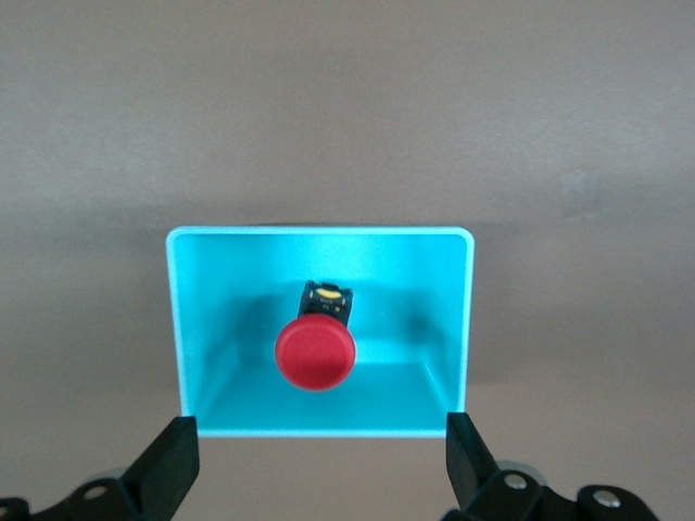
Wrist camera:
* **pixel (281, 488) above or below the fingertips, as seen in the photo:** below
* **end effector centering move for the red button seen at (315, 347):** left 0.2 in, then up 0.8 in
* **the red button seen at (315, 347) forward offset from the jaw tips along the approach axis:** 1.3 in
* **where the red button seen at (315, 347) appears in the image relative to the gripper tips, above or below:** above
